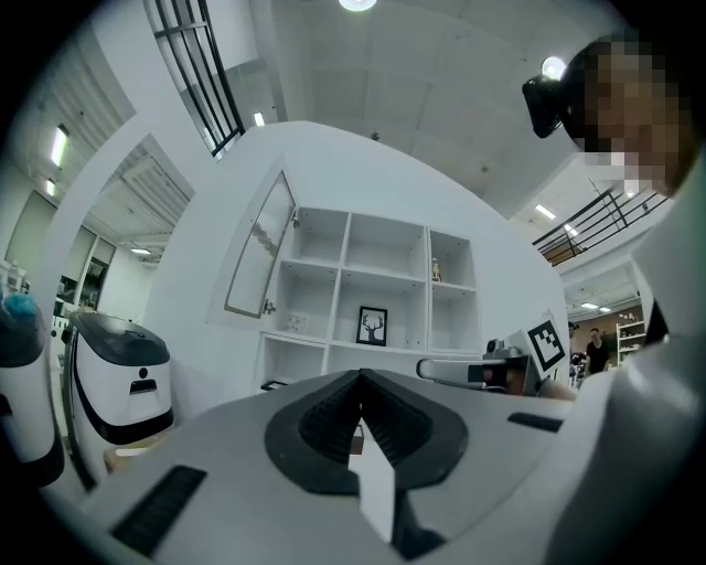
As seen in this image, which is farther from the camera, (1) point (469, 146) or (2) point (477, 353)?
(1) point (469, 146)

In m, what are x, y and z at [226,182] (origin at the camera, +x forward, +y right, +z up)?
(1.176, -1.203, 0.942)

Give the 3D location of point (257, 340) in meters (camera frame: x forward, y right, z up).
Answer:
(0.595, -0.397, -0.229)

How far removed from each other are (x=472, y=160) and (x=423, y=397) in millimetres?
5557

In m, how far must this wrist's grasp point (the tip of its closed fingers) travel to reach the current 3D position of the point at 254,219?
0.557

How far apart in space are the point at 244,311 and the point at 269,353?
11.32 inches

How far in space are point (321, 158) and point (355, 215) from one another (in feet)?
3.277

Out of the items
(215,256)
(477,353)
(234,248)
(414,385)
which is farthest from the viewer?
(215,256)

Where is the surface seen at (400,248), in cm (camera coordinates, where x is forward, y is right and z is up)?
(103.6, 28.7, 22.4)

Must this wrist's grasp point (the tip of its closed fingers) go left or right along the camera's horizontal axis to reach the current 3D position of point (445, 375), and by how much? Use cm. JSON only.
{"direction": "right", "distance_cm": 9.6}

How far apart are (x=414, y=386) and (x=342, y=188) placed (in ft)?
4.525

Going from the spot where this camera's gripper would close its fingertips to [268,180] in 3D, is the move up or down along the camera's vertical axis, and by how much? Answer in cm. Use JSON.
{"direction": "up", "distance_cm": 41.7}

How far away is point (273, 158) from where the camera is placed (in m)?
1.294

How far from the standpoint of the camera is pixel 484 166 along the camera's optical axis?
3270mm

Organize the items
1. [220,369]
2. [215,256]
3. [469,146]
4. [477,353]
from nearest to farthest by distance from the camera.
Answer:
[477,353] → [220,369] → [215,256] → [469,146]

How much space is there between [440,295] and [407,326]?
24.7 cm

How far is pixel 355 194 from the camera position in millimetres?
1180

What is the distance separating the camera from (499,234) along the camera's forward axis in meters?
1.212

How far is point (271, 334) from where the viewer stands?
608 mm

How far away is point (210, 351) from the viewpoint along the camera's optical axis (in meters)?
0.758

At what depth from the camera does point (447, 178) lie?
137.6cm

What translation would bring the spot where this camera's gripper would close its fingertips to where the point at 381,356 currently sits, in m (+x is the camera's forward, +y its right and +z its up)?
(0.719, 0.123, -0.332)

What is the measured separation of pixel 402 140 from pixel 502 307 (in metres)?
4.573

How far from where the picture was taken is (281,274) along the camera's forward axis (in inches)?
28.99

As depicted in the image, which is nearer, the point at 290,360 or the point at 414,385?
the point at 414,385

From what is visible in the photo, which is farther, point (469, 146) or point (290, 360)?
point (469, 146)

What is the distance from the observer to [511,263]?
1126 millimetres
